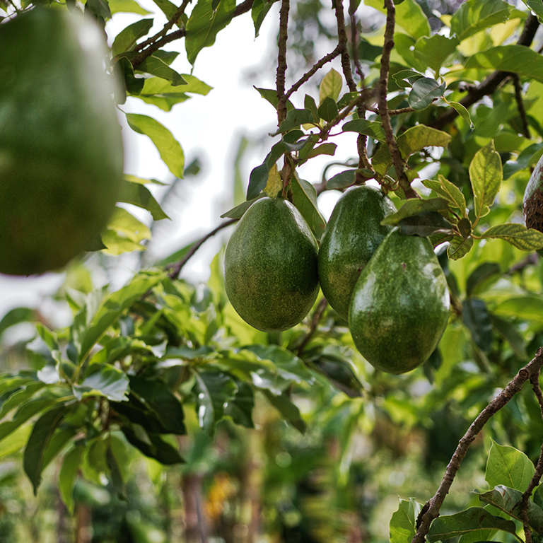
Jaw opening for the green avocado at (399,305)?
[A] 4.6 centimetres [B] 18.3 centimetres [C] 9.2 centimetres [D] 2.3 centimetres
[C] 9.2 centimetres
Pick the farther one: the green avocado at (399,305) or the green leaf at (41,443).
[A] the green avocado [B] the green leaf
[B] the green leaf
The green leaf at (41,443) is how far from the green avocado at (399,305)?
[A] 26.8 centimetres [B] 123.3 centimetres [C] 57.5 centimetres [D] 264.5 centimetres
[C] 57.5 centimetres
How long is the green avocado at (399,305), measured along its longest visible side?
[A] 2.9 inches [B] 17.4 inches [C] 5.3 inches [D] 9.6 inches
[C] 5.3 inches
